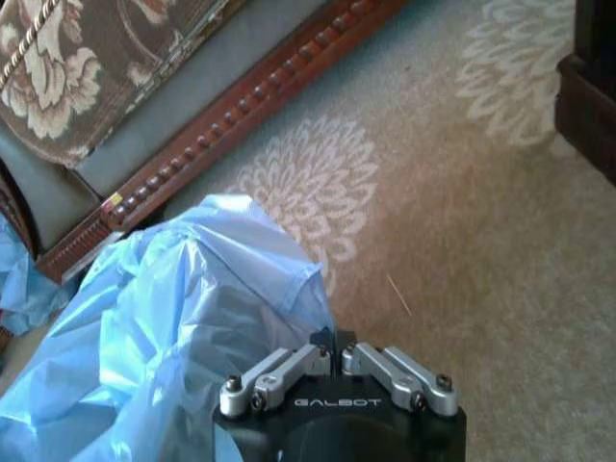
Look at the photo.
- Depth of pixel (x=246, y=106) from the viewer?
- 27.0 inches.
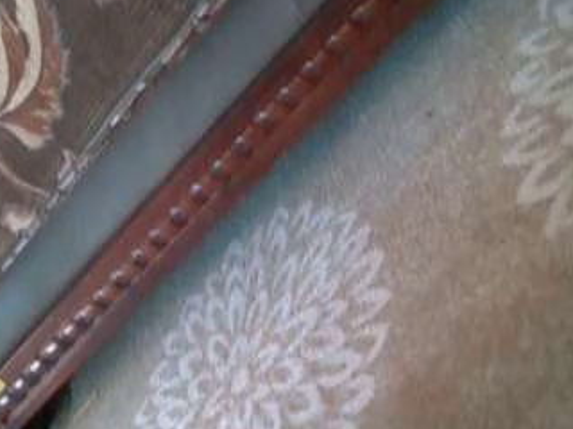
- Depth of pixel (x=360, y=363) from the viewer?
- 24.9 inches.
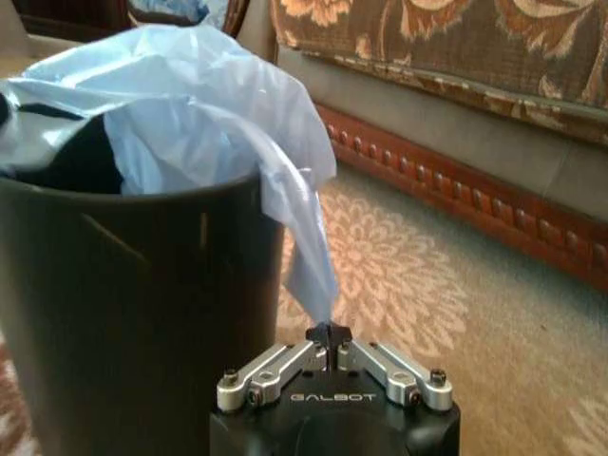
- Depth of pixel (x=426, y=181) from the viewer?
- 26.2 inches.
